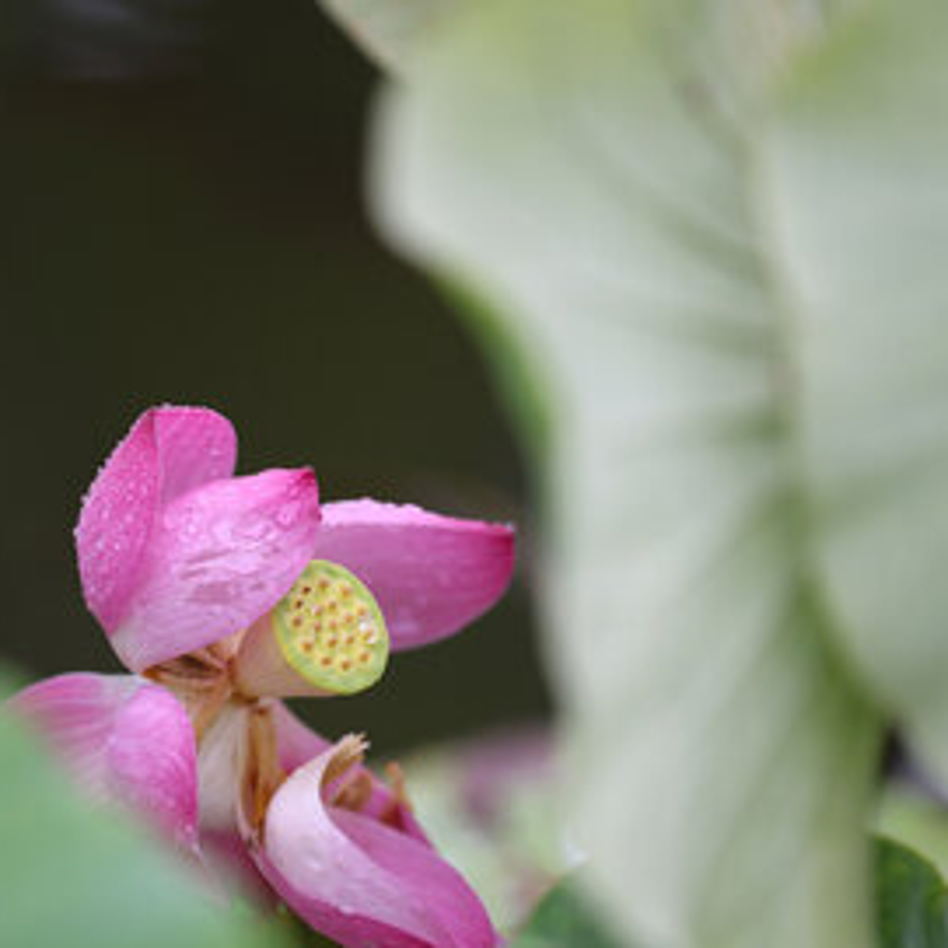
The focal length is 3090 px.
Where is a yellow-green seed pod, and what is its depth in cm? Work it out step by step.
Location: (316, 638)
Edge pixels: (239, 683), (376, 603)
Size in the image = sqrt((376 - 239)**2 + (683 - 603)**2) = 159 px
Actual size ~ 3.9 cm
Distance from the camera = focal length * actual size / size in the image = 3090 * 3.9 / 159 = 75.8 cm
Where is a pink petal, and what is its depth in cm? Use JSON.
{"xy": [372, 886], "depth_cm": 73.8}
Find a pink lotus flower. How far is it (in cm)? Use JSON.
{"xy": [260, 645], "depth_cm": 76.1}
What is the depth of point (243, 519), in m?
0.746
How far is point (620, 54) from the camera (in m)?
0.634
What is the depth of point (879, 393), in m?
0.606
